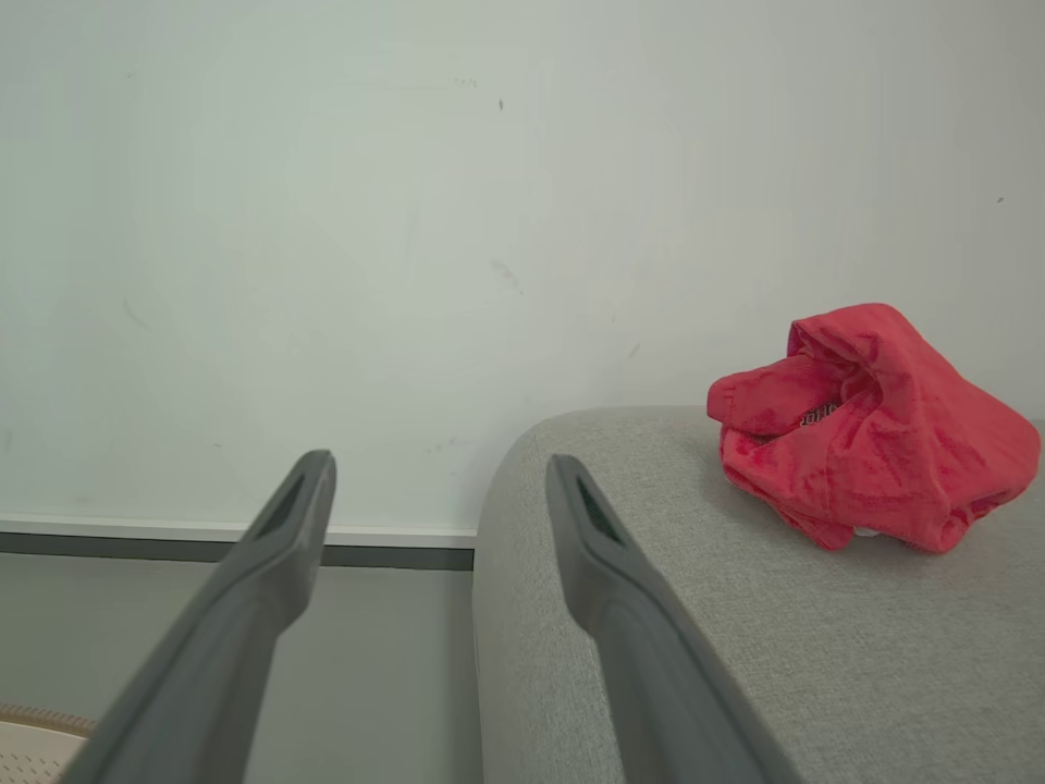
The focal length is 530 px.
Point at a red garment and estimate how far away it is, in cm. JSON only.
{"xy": [900, 464], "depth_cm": 25.9}
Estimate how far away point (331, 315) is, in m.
0.62
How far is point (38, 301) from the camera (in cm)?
61.4
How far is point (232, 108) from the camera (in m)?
0.52
